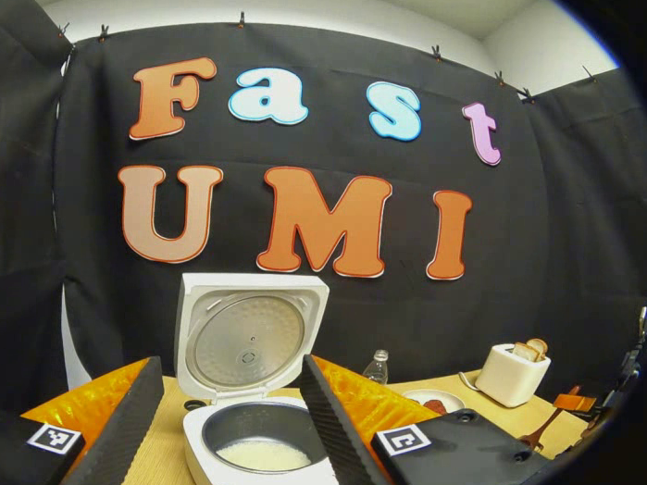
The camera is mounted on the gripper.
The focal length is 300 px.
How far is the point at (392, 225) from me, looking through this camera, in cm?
about 81.3 cm
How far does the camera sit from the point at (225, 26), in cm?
about 71.3 cm
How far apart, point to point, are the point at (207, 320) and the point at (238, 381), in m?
about 0.149 m
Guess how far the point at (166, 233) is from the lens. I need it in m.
about 0.698 m
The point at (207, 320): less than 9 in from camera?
no
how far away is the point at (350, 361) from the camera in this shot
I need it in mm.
about 808 mm
